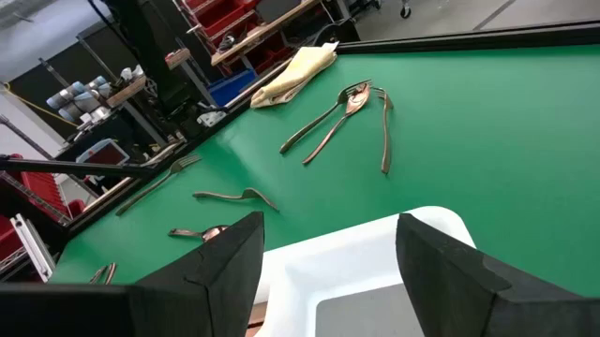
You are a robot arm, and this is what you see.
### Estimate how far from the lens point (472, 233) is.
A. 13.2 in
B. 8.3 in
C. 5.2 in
B.

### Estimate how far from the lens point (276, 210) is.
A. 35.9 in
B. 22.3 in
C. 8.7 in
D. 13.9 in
D.

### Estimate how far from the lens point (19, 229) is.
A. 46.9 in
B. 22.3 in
B.

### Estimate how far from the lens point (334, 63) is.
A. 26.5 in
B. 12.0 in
A.

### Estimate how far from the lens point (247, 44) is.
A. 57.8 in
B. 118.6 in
B.

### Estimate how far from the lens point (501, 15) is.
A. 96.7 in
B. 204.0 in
A.

